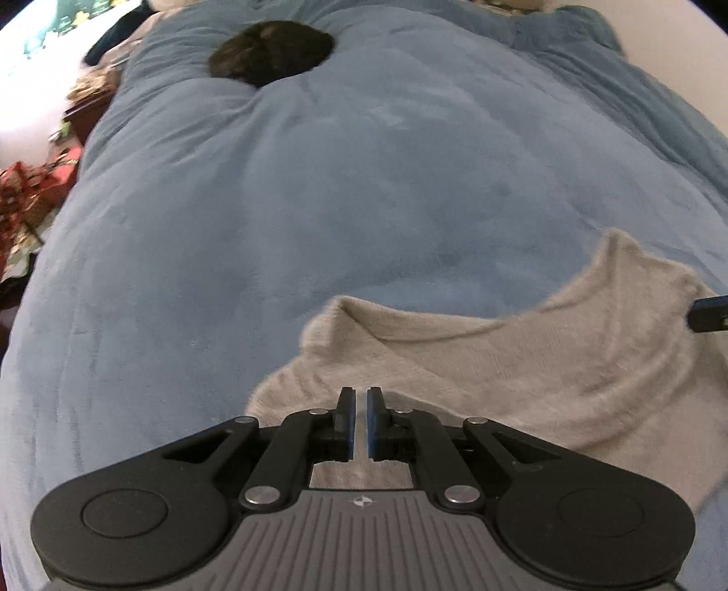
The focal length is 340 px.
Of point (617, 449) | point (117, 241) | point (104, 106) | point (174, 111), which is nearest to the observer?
point (617, 449)

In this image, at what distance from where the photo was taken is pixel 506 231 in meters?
0.255

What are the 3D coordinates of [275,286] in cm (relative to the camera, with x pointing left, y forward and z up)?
(6.3, 24.8, 2.1)

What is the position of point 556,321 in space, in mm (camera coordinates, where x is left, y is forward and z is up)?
(-136, 207, -4)

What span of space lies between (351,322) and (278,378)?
0.058 meters

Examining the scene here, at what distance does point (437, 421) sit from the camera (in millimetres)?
97

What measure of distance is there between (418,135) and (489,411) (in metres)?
0.288

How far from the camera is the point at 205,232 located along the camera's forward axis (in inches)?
10.70

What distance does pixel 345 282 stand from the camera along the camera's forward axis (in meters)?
0.247

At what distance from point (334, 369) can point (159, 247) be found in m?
0.197

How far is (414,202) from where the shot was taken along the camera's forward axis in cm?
28.0

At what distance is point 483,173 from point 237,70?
1.799ft

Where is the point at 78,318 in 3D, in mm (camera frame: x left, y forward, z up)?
(251, 225, -3)

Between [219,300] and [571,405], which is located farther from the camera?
[219,300]

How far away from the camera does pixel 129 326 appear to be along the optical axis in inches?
8.81

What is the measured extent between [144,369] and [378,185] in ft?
0.820

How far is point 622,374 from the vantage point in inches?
7.08

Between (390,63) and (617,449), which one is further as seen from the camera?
(390,63)

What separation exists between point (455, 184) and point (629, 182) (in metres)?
0.203

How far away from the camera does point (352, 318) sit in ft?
0.706

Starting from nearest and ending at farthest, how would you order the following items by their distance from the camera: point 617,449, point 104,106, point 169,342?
1. point 617,449
2. point 169,342
3. point 104,106

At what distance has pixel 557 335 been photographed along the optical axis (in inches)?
7.95

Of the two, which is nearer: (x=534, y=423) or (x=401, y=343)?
(x=534, y=423)
